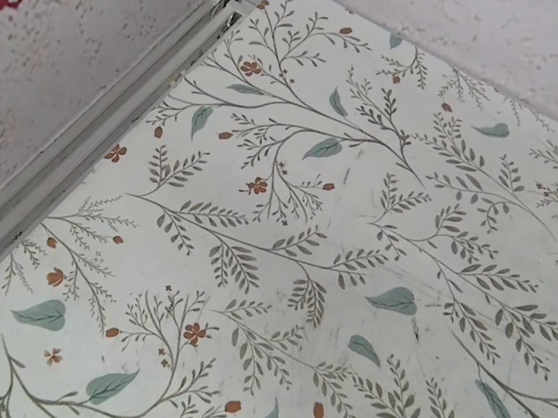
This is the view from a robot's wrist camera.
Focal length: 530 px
I need to know which is nearer the camera, pixel x=303, y=413 or pixel x=362, y=255.
Answer: pixel x=303, y=413
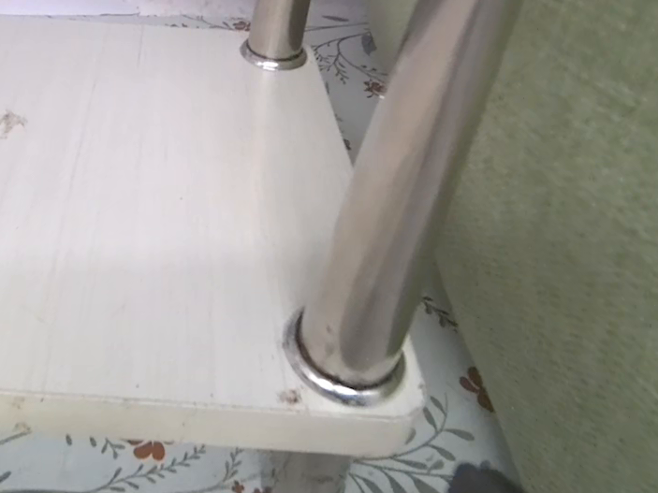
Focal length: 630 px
I need to know which is nearer the camera, pixel x=604, y=259 or pixel x=14, y=216.
Answer: pixel x=604, y=259
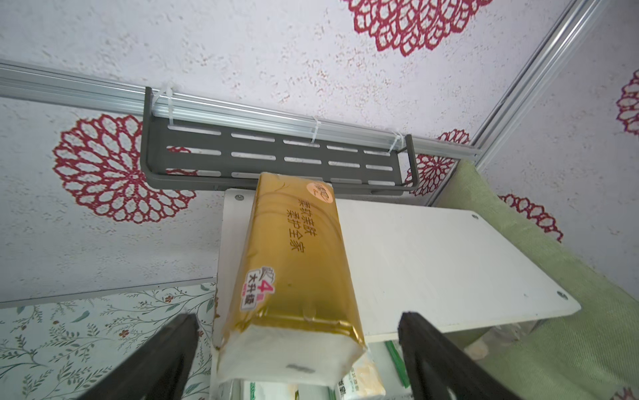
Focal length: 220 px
I need to know which is nearer the camera, pixel x=378, y=297 or pixel x=188, y=17.
Answer: pixel x=378, y=297
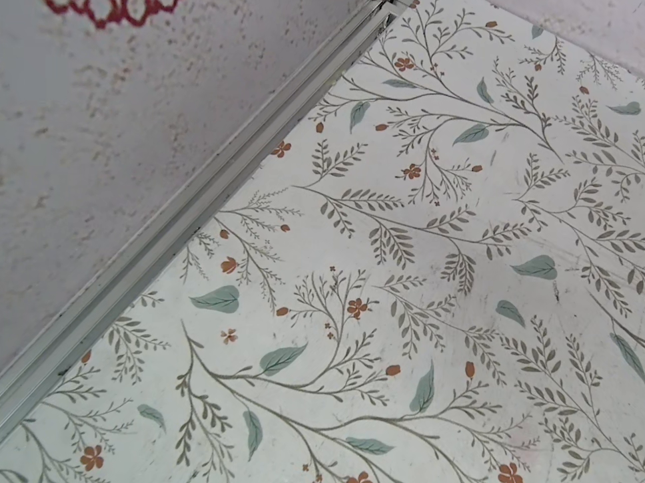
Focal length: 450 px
I need to know which is nearer the camera, pixel x=422, y=88 or pixel x=124, y=358.
Answer: pixel x=124, y=358
